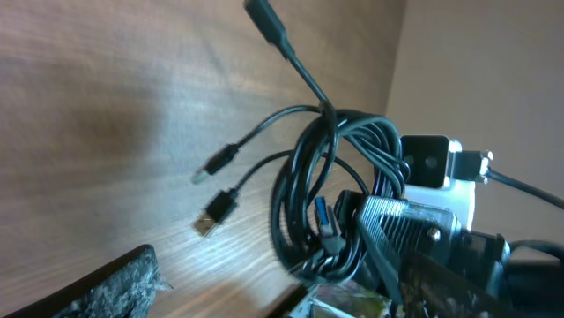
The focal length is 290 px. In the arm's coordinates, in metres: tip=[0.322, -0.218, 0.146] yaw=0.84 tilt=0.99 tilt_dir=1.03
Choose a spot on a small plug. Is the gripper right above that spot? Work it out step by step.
Small plug: pixel (222, 206)
Going straight down, the gripper lands at: (70, 169)
Offset right in the image ≈ 0.040 m
Offset up in the image ≈ -0.015 m
Image right, in the arm's axes = (cos(yaw), sin(yaw)) = (cos(0.84), sin(0.84)) = (0.667, 0.745)
Image up, in the arm's axes = (-sin(yaw), cos(yaw)) = (-0.745, 0.667)
Move = offset right * image right + offset up * image up = 0.040 * (0.667, 0.745) + (-0.015) * (-0.745, 0.667) = (0.038, 0.020) m
New position = tip + move = (0.322, -0.218) + (0.038, 0.020) = (0.360, -0.198) m
Distance to move = sqrt(0.038^2 + 0.020^2) = 0.043 m
Lined up (within 0.02 m)? 0.043 >= 0.02, so no
